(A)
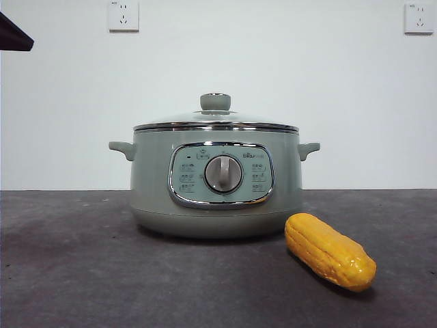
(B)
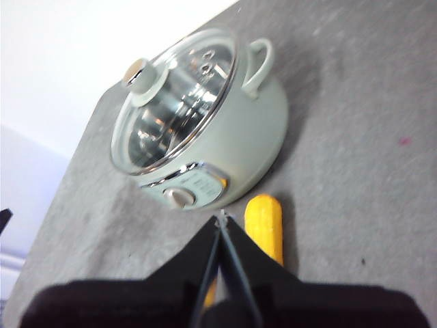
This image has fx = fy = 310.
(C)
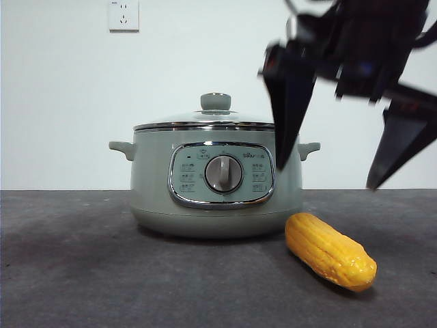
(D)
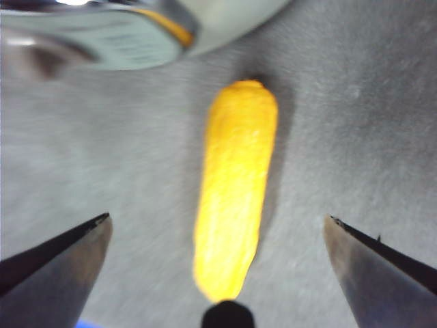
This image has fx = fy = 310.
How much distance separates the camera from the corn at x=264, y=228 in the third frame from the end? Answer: 0.339 m
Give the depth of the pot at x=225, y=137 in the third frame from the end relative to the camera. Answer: 0.347 m
